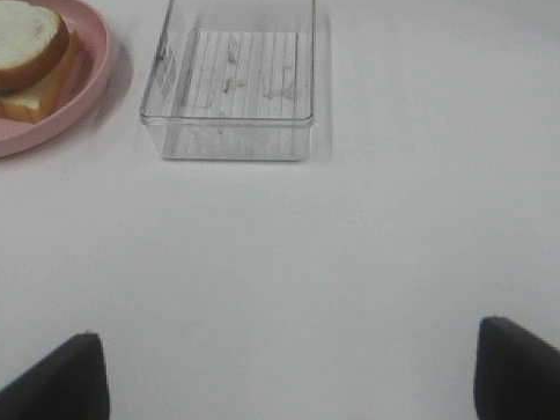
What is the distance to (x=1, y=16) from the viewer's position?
0.50 m

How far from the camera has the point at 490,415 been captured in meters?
0.11

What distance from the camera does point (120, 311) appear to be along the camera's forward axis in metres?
0.39

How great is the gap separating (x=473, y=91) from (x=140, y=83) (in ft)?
0.98

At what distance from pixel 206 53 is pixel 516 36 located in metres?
0.30

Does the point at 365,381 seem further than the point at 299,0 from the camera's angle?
No

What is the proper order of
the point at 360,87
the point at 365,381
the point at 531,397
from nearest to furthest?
the point at 531,397
the point at 365,381
the point at 360,87

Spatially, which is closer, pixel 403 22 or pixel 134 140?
pixel 134 140

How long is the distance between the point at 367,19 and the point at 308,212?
0.25m

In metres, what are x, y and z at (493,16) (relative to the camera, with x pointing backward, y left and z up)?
(-0.581, -0.212, 0.192)

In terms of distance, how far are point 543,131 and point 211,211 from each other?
11.15 inches

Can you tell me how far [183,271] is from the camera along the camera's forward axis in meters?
0.41

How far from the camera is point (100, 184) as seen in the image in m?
0.46

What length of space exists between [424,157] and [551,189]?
98mm

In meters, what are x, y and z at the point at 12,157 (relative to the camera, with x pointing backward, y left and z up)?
(-0.481, 0.220, 0.043)

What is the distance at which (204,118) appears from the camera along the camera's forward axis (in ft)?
1.43

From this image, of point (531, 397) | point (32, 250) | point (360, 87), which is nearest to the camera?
point (531, 397)

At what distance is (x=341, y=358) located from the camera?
1.209 ft

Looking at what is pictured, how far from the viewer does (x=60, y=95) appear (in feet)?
1.69

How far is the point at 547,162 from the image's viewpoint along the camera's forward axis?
46.4 cm

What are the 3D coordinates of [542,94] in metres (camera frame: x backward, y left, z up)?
(-0.512, -0.230, 0.102)

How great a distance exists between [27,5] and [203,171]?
223 mm

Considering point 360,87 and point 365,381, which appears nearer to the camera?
point 365,381
